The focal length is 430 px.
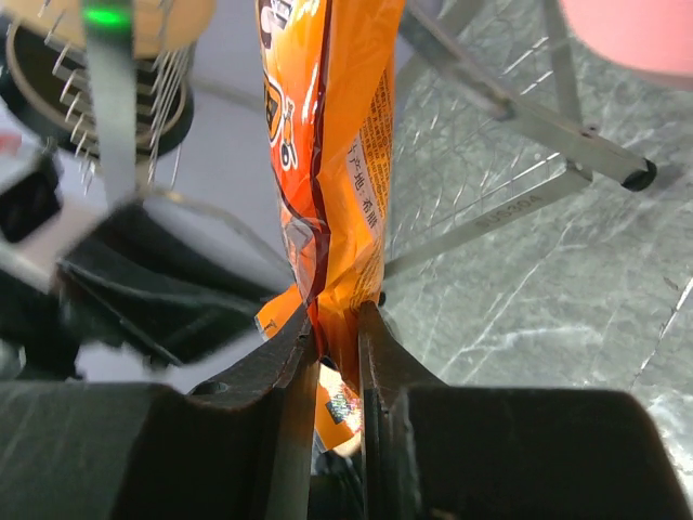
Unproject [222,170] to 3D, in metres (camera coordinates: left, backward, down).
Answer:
(0.210, -0.674, -0.138)

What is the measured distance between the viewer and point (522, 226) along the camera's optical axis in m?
0.415

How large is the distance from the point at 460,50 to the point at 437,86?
0.393 m

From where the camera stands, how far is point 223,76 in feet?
2.076

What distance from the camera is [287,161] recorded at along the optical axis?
0.347ft

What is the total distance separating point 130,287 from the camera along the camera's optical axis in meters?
0.246

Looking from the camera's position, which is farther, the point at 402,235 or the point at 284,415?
the point at 402,235

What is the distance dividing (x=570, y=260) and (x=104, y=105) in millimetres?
394

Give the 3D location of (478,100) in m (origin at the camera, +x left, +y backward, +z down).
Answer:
(-0.075, -0.256, -0.095)

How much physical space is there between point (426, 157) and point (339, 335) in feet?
1.697

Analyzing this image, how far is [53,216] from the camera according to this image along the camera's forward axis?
0.828ft

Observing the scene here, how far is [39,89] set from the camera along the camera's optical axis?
40.1 centimetres

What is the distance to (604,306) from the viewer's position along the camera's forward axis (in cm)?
32.4

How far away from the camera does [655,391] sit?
11.03 inches

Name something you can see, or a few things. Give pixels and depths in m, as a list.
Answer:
- orange snack packet [330, 130]: 0.098 m

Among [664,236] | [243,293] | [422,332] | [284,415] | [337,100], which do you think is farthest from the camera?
[422,332]

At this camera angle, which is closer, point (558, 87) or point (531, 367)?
point (531, 367)

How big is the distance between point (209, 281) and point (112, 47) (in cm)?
16.6
